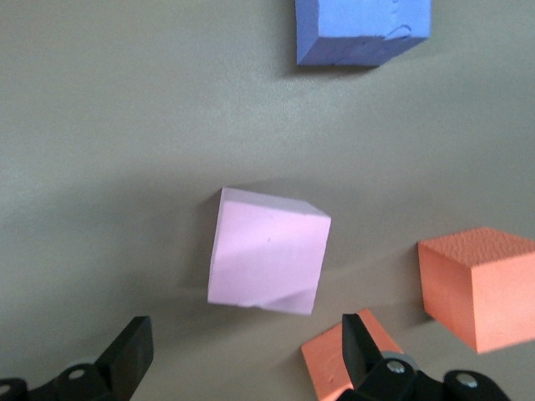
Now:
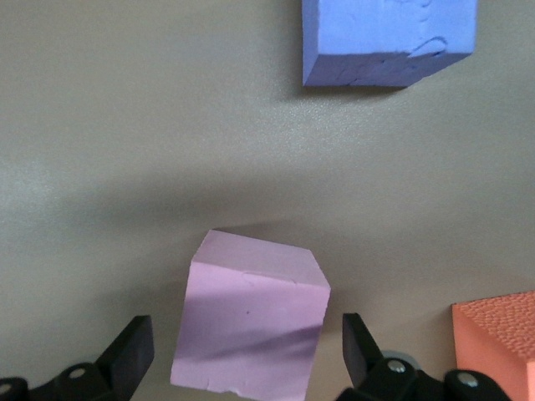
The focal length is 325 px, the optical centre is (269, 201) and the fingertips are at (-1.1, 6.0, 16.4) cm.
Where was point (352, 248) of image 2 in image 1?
[339, 199]
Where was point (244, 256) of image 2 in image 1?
[259, 201]
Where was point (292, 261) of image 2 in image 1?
[297, 205]
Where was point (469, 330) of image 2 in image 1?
[431, 256]
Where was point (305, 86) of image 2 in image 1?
[299, 65]
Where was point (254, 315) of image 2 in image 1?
[274, 242]
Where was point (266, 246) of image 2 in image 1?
[271, 197]
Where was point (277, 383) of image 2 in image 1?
[293, 295]
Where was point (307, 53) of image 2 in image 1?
[303, 37]
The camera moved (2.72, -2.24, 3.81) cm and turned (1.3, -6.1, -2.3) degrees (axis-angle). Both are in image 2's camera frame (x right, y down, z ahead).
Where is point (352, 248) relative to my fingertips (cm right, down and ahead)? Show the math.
Same point in image 1: (339, 199)
Lens distortion: small
Corrected for the turn = (339, 199) rotated by (-1.3, 6.1, 2.3) degrees = (376, 210)
Shift in y = 210 − 248 = -38 px
Pixels from centre = 210 − 201 = 9 px
Depth = (focal length × move down − pixels from centre × move ahead) / shift = (325 × (-2.24) − 9 × 3.81) / (-38) = (-728 − 34.29) / (-38) = -762.29 / (-38) = 20.1 cm
Right of the camera = (x − centre x) × depth / focal length = (352 − 269) × 20.1 / 325 = 5.1 cm
Down from the camera = (y − centre y) × depth / focal length = (248 − 201) × 20.1 / 325 = 2.9 cm
Offset = (right, down, depth) − fingertips = (5.1, 2.9, 20.1) − (-1.1, 6.0, 16.4) = (6.2, -3.1, 3.7) cm
Between the fingers? no
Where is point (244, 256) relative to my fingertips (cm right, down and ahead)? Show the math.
Same point in image 1: (259, 201)
Lens distortion: small
Corrected for the turn = (259, 201) rotated by (-1.3, 6.1, 2.3) degrees = (294, 209)
Shift in x = 294 − 244 = 50 px
Pixels from centre = 294 − 269 = 25 px
Depth = (focal length × move right − pixels from centre × move ahead) / shift = (325 × 2.72 − 25 × 3.81) / 50 = (884 − 95.25) / 50 = 788.75 / 50 = 15.8 cm
Right of the camera = (x − centre x) × depth / focal length = (244 − 269) × 15.8 / 325 = -1.2 cm
Down from the camera = (y − centre y) × depth / focal length = (256 − 201) × 15.8 / 325 = 2.7 cm
Offset = (right, down, depth) − fingertips = (-1.2, 2.7, 15.8) − (-1.1, 6.0, 16.4) = (-0.1, -3.3, -0.6) cm
Between the fingers? no
